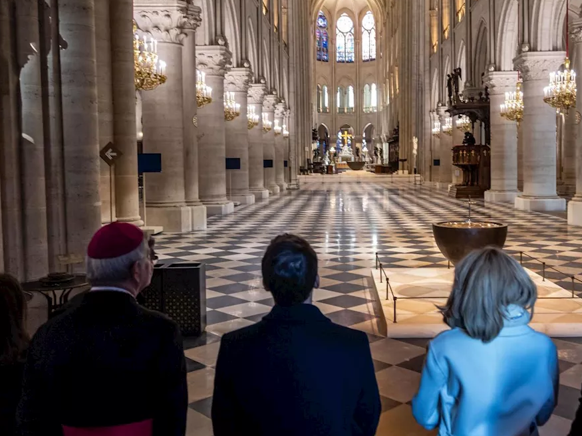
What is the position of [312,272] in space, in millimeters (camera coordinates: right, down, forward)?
(75, 185, 2135)

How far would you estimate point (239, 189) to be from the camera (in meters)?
22.7

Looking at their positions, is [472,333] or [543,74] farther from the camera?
[543,74]

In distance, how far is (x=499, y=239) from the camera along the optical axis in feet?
24.3

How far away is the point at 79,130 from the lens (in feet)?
24.0

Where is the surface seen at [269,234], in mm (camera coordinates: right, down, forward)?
(-458, 362, 13545)

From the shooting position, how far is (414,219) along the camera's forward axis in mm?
16399

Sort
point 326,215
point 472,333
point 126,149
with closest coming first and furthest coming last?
point 472,333
point 126,149
point 326,215

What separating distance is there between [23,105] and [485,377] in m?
5.97

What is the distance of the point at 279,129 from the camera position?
34.1m

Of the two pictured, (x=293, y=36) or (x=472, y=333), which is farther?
(x=293, y=36)

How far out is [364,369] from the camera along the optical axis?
2.06 m

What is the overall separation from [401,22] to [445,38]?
17.6 meters

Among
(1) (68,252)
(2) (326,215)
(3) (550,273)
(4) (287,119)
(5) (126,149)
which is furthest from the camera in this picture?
(4) (287,119)

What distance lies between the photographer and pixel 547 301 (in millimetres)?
6489

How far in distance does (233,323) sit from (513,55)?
64.9ft

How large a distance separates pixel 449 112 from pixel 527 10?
783 cm

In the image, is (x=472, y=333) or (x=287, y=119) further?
(x=287, y=119)

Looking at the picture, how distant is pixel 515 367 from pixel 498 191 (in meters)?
21.7

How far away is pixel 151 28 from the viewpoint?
1416cm

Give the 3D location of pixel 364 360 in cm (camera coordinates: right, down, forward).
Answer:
(24, 46, 205)

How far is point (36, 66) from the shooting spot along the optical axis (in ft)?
22.5

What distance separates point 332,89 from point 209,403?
74.3 metres
